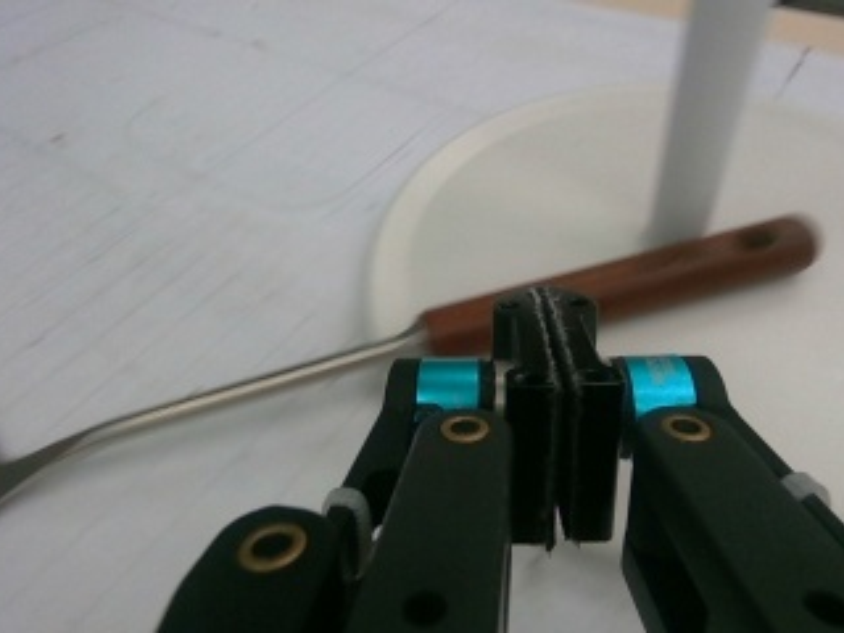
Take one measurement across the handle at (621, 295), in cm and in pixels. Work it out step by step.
True size: about 1.7 cm
Edges: (613, 262), (627, 316)
Apparent size = sqrt((627 - 613)^2 + (316 - 262)^2) = 56 px
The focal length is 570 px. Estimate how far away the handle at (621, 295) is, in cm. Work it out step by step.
Depth = focal length * true size / apparent size = 570 * 1.7 / 56 = 17.3 cm
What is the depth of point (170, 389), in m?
0.181
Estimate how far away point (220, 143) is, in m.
0.269
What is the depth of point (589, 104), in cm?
24.5
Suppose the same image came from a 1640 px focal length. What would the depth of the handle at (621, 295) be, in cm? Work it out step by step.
Depth = focal length * true size / apparent size = 1640 * 1.7 / 56 = 49.8 cm
